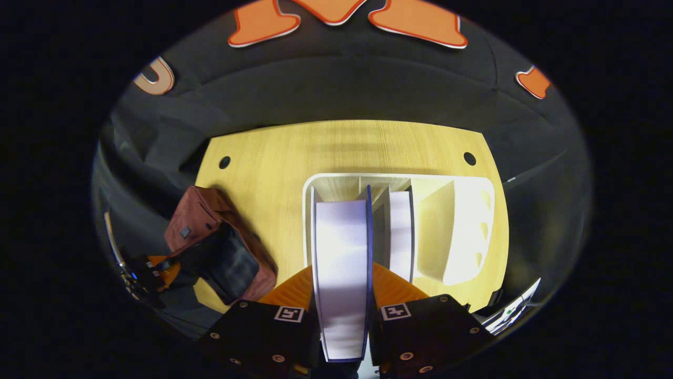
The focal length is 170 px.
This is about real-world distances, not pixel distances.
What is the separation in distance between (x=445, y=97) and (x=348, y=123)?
31.3cm

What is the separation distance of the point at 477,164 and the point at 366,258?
603 mm

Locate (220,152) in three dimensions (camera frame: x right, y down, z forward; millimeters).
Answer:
(-442, -176, 515)

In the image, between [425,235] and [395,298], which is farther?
[425,235]

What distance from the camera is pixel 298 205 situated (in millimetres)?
444

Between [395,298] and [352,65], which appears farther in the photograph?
[352,65]

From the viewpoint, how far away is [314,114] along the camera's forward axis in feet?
1.402

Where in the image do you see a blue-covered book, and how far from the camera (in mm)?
(342, 247), 111 mm

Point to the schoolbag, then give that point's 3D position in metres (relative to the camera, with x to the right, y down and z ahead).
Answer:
(203,216), at (-0.358, 0.069, 0.345)

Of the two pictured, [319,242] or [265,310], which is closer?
[265,310]

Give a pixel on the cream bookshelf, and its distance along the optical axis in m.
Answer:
(462, 231), 0.239 m

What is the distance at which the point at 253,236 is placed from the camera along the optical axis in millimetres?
416

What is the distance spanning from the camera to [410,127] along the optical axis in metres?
0.485

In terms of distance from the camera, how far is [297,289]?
0.098 meters

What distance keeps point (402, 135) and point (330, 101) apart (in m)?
0.256

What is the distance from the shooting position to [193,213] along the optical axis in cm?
34.7

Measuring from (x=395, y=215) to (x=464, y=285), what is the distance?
459mm

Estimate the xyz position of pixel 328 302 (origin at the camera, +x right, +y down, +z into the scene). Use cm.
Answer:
(-0.6, 8.6, 9.6)

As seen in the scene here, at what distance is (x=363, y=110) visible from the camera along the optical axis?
401 mm

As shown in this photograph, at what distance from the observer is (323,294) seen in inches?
3.88
